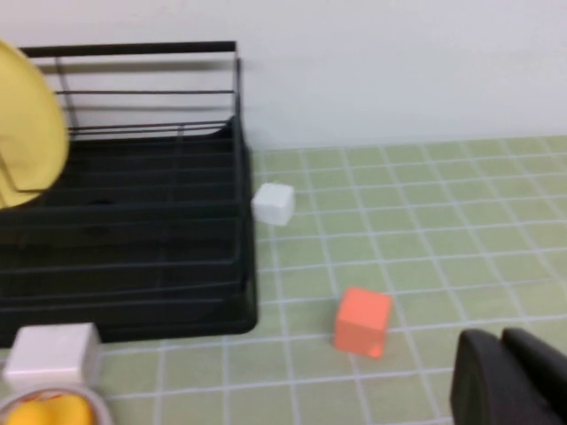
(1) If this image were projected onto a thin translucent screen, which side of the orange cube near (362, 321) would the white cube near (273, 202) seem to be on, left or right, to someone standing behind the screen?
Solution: right
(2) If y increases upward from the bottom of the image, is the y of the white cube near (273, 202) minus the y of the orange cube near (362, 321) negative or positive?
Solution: positive
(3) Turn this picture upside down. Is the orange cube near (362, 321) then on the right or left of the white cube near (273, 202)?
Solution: left
